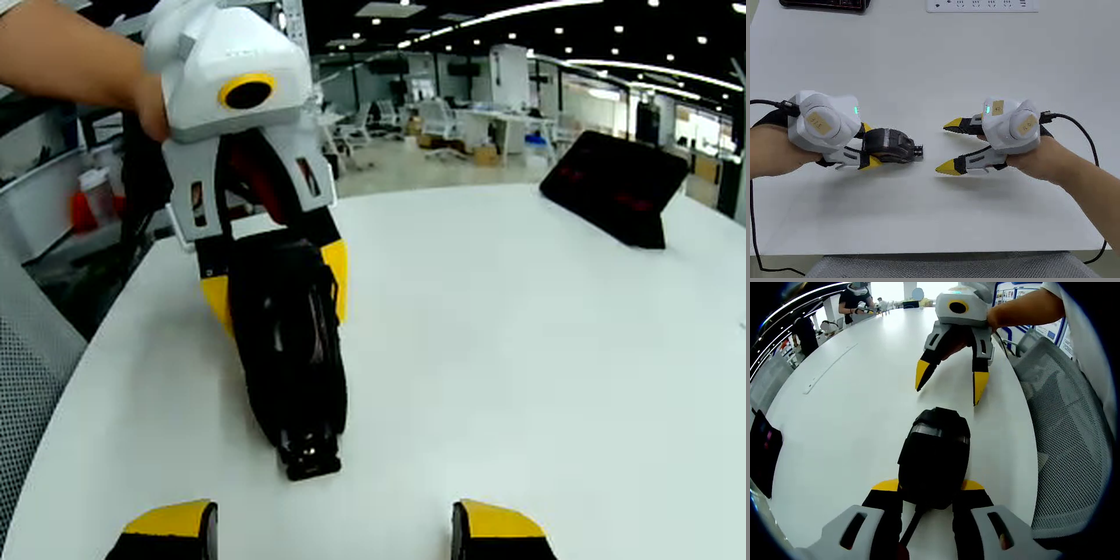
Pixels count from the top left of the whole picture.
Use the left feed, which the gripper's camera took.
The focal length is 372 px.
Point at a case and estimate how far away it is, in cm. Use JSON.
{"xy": [292, 348], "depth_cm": 15.6}
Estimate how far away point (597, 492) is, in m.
0.12
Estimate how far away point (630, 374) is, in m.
0.17
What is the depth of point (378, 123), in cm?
492.7
